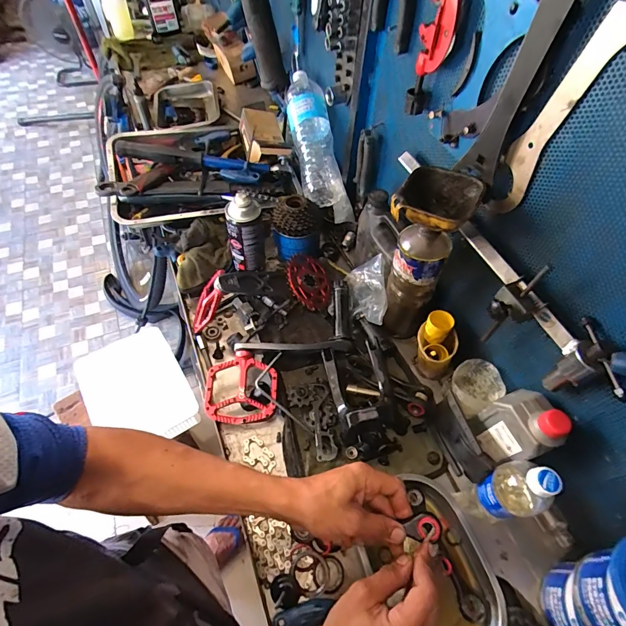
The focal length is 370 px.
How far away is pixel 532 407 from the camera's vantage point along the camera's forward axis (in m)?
0.463

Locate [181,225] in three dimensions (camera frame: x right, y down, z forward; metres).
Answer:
(-0.275, -0.184, 0.775)

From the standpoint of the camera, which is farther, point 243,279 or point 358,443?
point 243,279

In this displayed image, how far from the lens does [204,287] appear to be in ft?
2.372

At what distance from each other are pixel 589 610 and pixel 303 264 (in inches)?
25.02

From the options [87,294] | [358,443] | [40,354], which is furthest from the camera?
[87,294]

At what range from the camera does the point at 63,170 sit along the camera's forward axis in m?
2.352

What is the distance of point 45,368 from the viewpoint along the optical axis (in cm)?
162.3

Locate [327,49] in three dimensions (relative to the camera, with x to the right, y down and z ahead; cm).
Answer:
(3.0, -53.0, 74.1)

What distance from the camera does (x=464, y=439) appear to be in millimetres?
529

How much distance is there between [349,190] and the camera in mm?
830

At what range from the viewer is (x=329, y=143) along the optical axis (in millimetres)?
860

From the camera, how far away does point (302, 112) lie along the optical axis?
0.802 metres

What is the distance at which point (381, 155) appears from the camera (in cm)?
69.2

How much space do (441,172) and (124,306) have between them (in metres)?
1.684

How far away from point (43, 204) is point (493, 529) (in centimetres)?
262.2

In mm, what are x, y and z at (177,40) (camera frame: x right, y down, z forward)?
(-542, -1090, 1474)

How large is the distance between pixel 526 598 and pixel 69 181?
2.861 m

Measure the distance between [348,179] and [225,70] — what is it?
956mm

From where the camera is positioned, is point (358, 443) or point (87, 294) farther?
point (87, 294)

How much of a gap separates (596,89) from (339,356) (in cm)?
47.6

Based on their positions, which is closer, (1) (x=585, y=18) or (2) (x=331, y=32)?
(1) (x=585, y=18)

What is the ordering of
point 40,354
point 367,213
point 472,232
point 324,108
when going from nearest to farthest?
point 472,232
point 367,213
point 324,108
point 40,354
